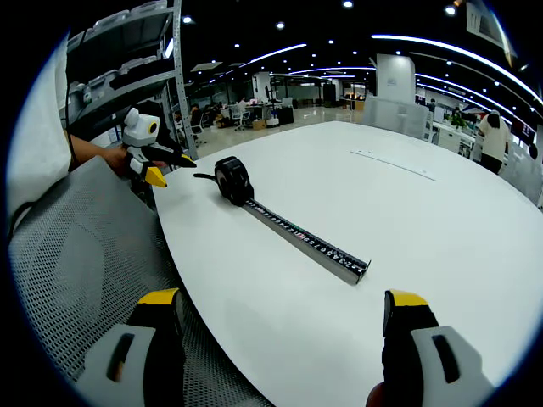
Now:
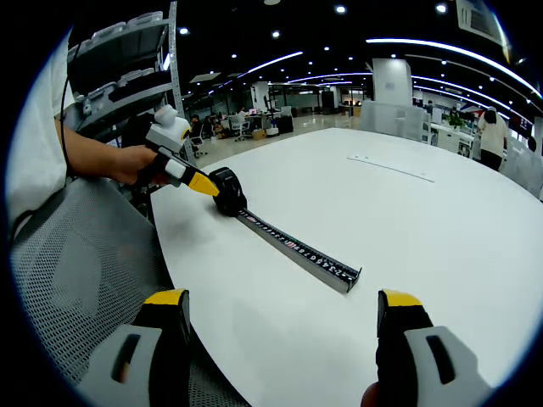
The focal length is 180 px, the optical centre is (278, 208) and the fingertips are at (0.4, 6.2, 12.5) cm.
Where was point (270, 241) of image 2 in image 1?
[279, 231]
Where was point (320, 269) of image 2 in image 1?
[330, 260]
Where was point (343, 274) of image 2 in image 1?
[353, 266]
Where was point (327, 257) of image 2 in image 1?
[337, 249]
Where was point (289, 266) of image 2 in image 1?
[298, 257]
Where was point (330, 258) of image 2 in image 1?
[340, 250]
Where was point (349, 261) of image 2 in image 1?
[357, 254]
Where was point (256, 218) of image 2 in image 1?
[264, 208]
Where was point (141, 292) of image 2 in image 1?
[145, 285]
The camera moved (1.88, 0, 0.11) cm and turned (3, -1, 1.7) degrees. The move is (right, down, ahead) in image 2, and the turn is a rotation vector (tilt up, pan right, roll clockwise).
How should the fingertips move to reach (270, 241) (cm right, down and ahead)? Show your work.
Same point in image 1: (279, 231)
Lens distortion: small
Corrected for the turn = (279, 231) rotated by (-3, 1, -1.7) degrees = (283, 241)
Disparity in x = 283 − 270 = 13 px
Pixels from centre = 283 − 278 = 5 px
Depth = (focal length × move right − pixels from centre × move ahead) / disparity = (180 × 1.88 − 5 × 0.11) / 13 = (338.4 − 0.55) / 13 = 337.85 / 13 = 26.0 cm
Right of the camera = (x − centre x) × depth / focal length = (270 − 278) × 26.0 / 180 = -1.2 cm
Down from the camera = (y − centre y) × depth / focal length = (241 − 208) × 26.0 / 180 = 4.8 cm
Offset = (right, down, depth) − fingertips = (-1.2, 4.8, 26.0) − (0.4, 6.2, 12.5) = (-1.6, -1.4, 13.5) cm
If I closed now, would that point be between the fingertips? no
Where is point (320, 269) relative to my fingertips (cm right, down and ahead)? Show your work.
Same point in image 1: (330, 260)
Lens distortion: too large to triangulate
Estimated depth ≈ 20.3 cm
Right of the camera ≈ 5.0 cm
Down from the camera ≈ 7.3 cm
Offset = (right, down, depth) − fingertips = (5.0, 7.3, 20.3) − (0.4, 6.2, 12.5) = (4.6, 1.1, 7.8) cm
If I closed now, would that point be between the fingertips? no
